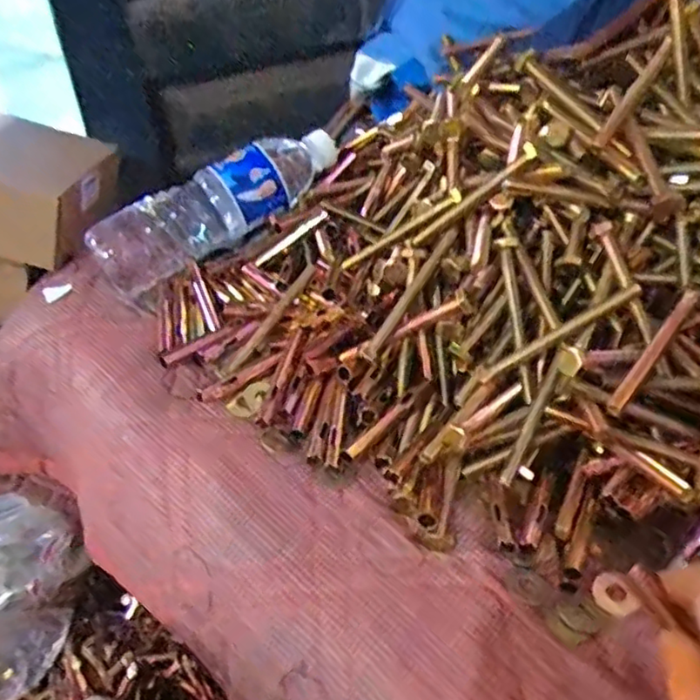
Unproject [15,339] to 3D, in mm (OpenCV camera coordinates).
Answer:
(-268, -8, 512)

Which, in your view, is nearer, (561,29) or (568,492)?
(568,492)

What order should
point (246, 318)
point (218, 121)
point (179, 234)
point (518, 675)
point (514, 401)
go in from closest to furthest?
point (518, 675), point (514, 401), point (246, 318), point (179, 234), point (218, 121)

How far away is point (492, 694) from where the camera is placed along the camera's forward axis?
12.42 inches

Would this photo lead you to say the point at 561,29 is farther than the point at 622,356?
Yes

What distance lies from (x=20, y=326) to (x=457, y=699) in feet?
1.41

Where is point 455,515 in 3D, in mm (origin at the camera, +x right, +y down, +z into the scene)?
(64, 100, 385)

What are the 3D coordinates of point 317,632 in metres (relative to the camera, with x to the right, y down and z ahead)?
(-0.018, 0.152, 0.345)

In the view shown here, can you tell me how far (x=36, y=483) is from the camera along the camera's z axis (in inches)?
25.73

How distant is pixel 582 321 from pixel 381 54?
370 millimetres

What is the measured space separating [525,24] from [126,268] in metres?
0.38

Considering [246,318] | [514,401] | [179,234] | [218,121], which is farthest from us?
[218,121]

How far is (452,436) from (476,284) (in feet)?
0.34

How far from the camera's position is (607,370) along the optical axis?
37.2 cm

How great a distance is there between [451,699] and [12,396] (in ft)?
1.38

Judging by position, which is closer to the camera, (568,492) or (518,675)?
(518,675)

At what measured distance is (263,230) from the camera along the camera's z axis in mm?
542

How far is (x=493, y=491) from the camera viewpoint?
15.79 inches

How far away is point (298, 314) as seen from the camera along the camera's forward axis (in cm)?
47.9

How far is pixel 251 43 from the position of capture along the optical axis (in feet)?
2.49

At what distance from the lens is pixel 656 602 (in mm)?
302

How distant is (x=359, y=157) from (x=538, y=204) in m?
0.20

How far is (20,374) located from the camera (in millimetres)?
516
